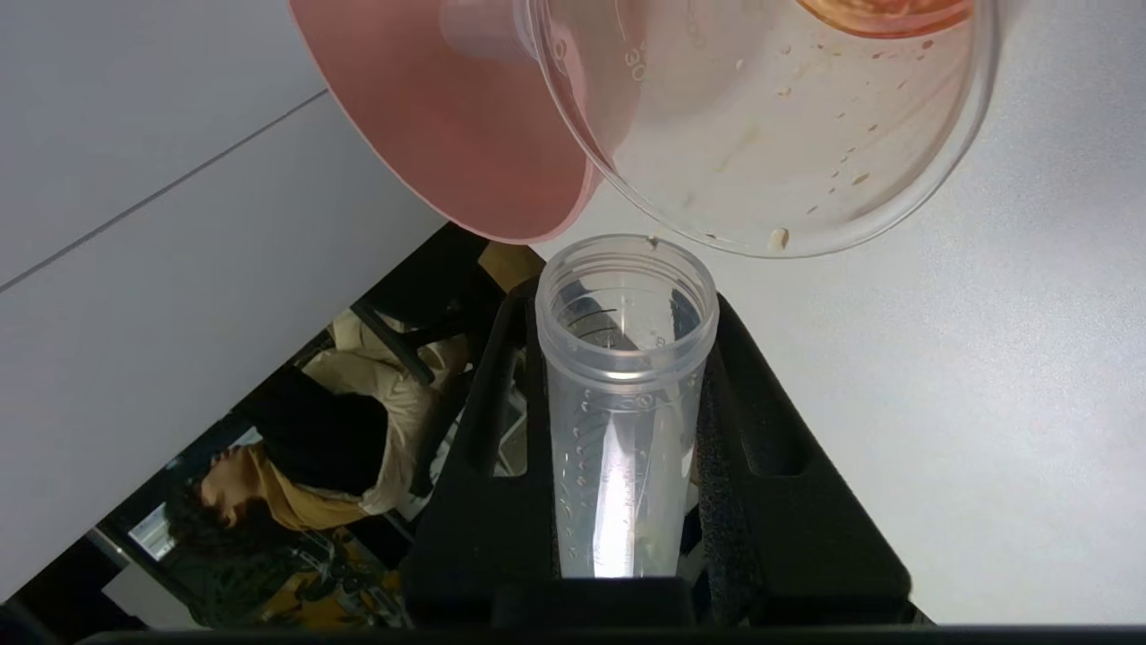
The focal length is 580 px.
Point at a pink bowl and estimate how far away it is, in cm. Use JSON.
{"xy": [455, 117], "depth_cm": 27.0}
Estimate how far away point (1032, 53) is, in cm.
15.5
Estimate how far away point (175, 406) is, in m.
0.55
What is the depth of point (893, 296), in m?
0.24
